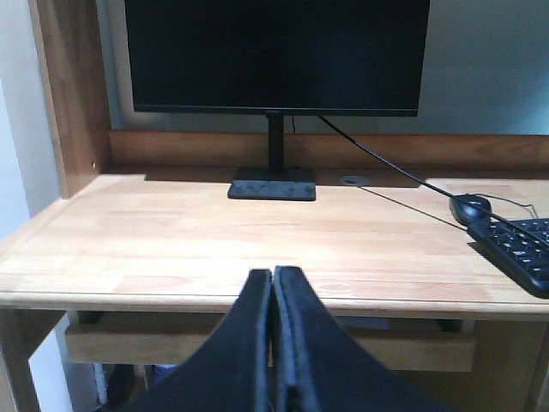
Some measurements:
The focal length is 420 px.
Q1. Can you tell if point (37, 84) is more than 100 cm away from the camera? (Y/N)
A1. N

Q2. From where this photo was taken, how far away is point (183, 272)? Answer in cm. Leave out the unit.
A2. 57.3

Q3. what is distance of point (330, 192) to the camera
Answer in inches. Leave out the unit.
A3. 33.6

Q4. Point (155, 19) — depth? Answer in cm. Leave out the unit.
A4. 80.3

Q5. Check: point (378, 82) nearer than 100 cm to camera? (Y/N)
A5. Y

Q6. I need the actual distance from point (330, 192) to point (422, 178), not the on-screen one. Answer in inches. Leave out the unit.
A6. 9.3

